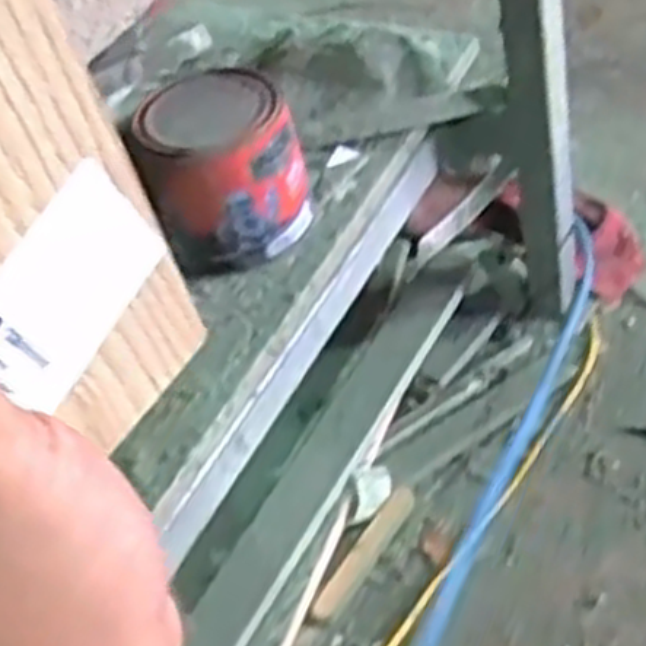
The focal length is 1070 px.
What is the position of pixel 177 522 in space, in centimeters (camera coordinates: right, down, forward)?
(-9.1, 12.8, 73.5)

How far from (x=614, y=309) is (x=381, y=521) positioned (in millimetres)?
345

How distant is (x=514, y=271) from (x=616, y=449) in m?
0.226

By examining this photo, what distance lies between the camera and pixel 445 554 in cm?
98.3

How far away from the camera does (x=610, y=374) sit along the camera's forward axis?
1057 millimetres

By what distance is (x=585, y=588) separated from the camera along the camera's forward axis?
924mm

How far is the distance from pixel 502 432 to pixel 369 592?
195 millimetres

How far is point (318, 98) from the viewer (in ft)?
2.869

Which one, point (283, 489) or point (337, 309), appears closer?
point (337, 309)

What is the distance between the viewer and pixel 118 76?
93.2cm

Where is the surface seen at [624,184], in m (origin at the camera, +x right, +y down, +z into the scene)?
(0.351, -0.161, 1.202)

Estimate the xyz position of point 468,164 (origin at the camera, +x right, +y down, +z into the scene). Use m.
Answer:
(0.139, -0.152, 1.007)

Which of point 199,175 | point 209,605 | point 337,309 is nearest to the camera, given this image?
point 199,175

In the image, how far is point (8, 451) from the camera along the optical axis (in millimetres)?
203

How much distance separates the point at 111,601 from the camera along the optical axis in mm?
215

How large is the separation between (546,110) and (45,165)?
0.725 metres

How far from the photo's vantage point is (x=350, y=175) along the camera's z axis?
884 mm

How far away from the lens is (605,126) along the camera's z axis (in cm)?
129.5

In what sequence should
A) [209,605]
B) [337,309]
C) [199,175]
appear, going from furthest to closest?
[209,605] > [337,309] > [199,175]

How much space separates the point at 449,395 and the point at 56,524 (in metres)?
0.889

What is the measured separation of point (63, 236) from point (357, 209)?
2.011ft

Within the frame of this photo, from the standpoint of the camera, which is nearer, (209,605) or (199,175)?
(199,175)

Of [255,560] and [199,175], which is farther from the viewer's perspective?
[255,560]
